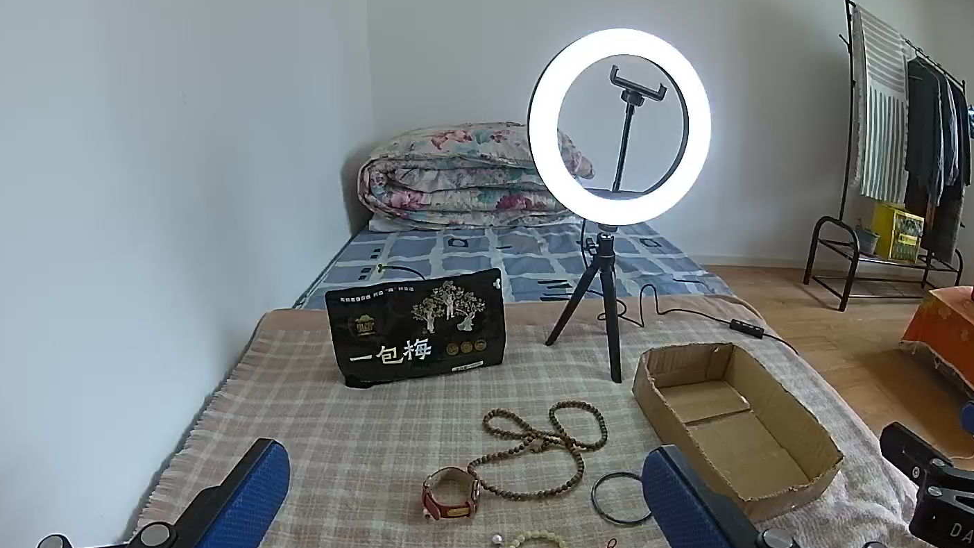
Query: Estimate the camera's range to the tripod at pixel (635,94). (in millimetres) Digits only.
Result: 431
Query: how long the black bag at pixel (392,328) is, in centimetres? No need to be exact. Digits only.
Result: 24
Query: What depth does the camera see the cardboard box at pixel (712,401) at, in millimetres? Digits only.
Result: 497
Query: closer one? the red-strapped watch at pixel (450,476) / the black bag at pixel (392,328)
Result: red-strapped watch
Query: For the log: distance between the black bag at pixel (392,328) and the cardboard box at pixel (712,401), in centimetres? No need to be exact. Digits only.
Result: 44
